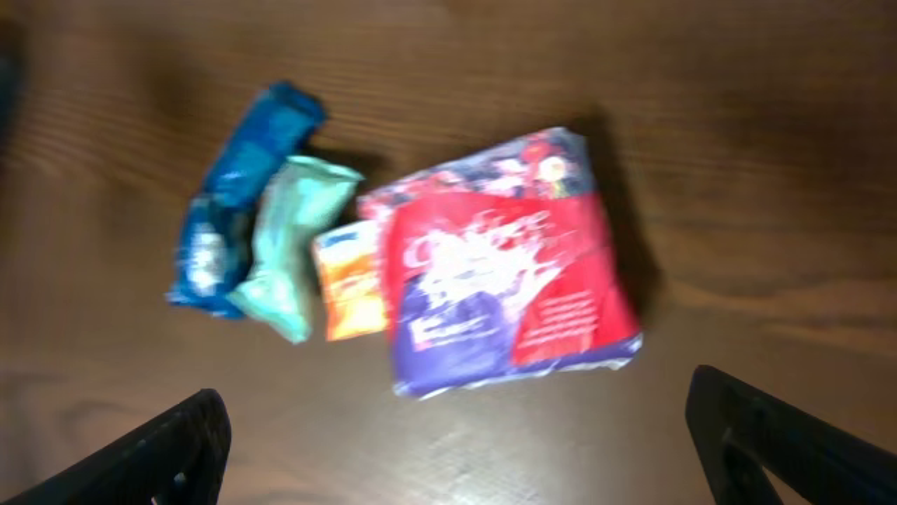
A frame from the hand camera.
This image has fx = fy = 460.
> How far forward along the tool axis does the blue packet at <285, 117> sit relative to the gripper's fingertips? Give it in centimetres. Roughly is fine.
27
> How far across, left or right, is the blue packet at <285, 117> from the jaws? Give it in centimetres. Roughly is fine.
left by 12
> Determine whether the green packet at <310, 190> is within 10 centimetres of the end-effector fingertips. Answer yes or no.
no
